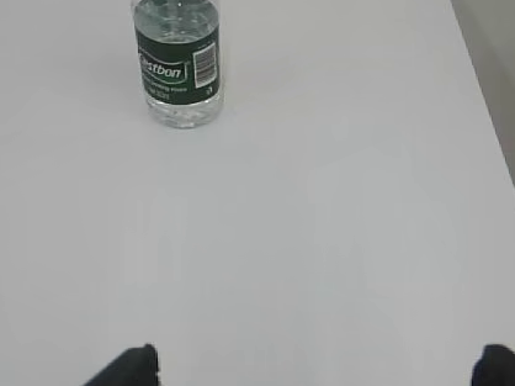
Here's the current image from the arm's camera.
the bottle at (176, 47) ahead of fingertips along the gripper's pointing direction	31 centimeters
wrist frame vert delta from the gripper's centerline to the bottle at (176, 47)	Up by 2 centimeters
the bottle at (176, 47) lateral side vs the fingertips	Left
